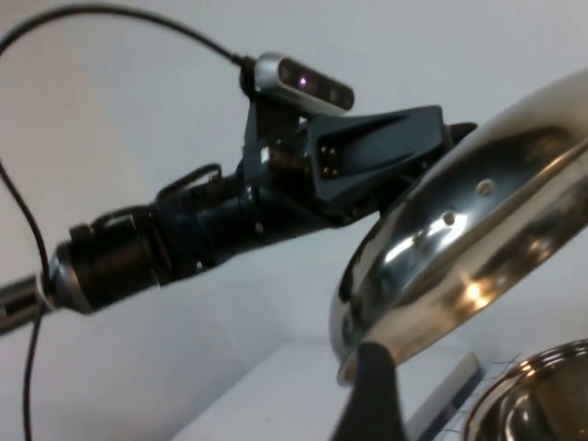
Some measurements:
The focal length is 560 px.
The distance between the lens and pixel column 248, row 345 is 53 inches.
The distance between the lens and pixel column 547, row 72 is 24 inches.
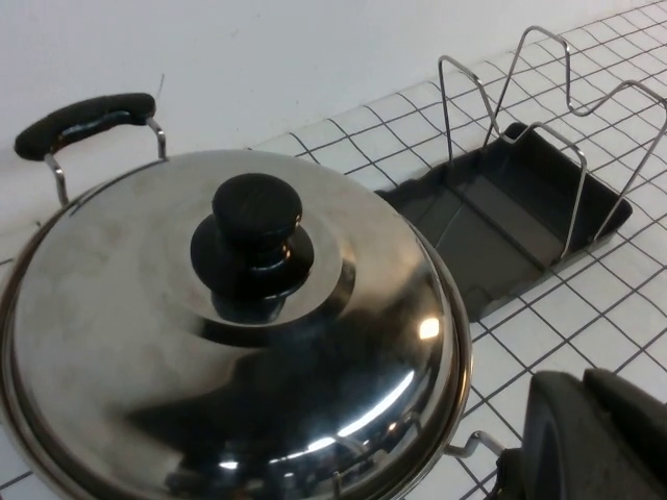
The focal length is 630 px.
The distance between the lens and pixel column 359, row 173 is 25 inches.
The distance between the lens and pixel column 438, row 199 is 24 inches.
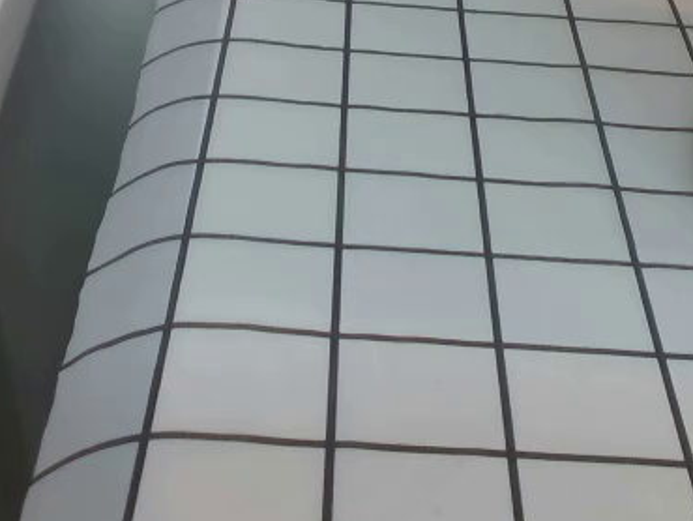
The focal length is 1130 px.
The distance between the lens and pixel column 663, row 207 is 16 inches.
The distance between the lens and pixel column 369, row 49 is 18 inches.
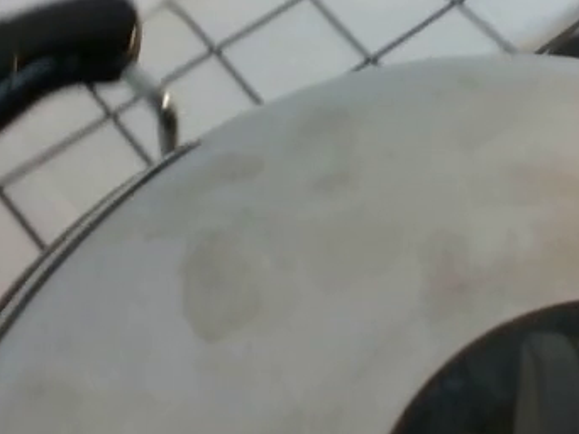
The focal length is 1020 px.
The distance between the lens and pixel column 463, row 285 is 7 inches.
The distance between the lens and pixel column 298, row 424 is 6 inches.
